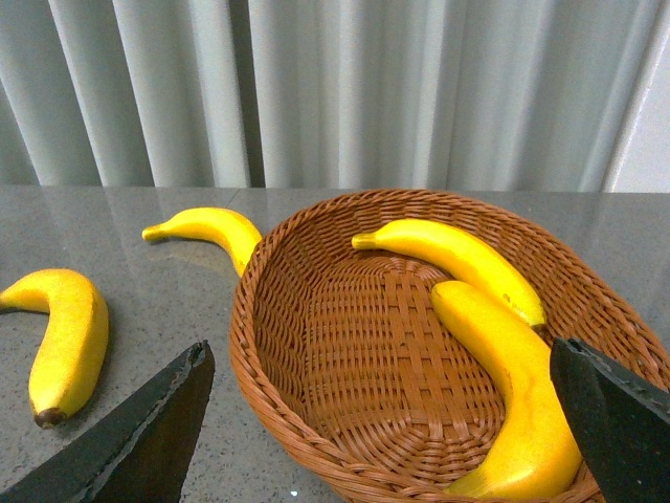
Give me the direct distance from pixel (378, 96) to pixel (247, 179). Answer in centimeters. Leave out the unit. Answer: 23.2
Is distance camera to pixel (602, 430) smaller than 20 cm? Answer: yes
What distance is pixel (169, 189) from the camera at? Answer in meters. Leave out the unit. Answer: 0.638
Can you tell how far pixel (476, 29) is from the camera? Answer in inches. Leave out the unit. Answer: 22.0
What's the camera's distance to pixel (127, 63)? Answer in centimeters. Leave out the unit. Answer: 60.1
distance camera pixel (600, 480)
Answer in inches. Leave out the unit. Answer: 3.4
